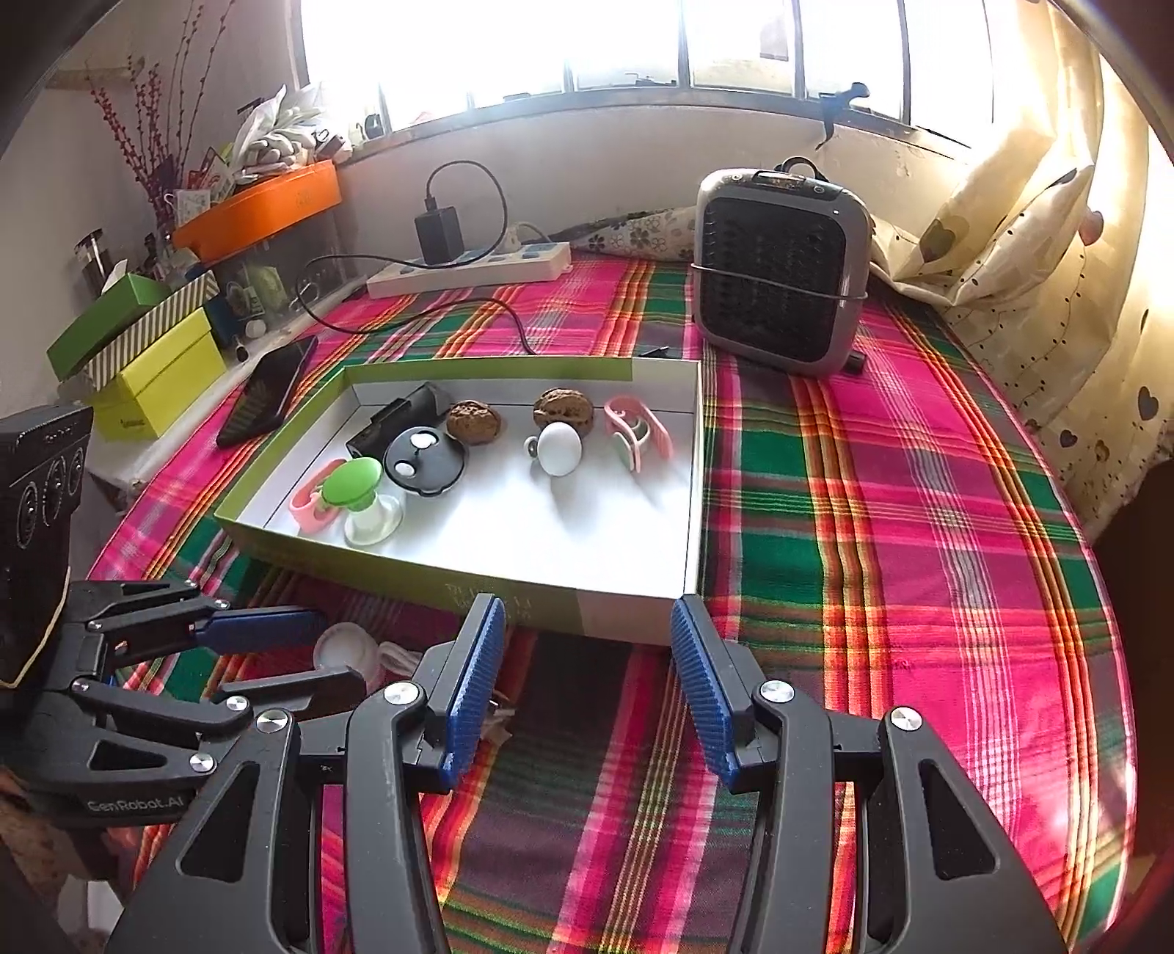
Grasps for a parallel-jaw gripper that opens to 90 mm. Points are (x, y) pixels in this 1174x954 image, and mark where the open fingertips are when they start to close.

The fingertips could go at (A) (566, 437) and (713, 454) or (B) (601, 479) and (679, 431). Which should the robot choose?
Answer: B

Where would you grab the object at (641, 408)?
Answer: [[601, 469], [677, 439]]

